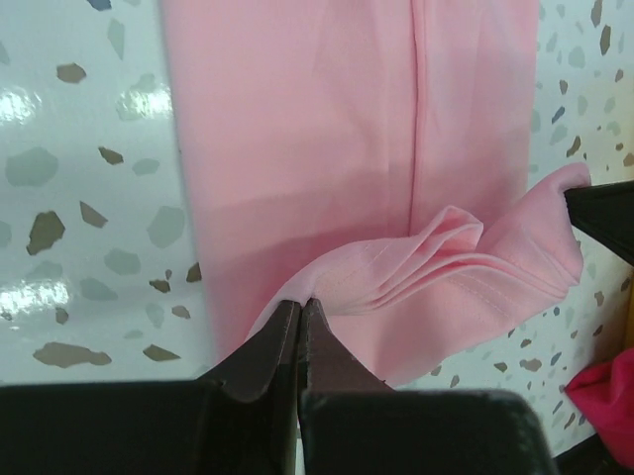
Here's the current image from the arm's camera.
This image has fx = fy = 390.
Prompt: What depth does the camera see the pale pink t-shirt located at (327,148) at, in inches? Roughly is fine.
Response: 8 inches

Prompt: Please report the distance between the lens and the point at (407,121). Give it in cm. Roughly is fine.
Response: 22 centimeters

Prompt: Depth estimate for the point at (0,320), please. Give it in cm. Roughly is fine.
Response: 17 centimeters

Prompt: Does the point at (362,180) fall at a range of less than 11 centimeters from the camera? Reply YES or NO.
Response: NO

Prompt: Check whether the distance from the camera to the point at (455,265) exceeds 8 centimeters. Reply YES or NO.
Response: YES

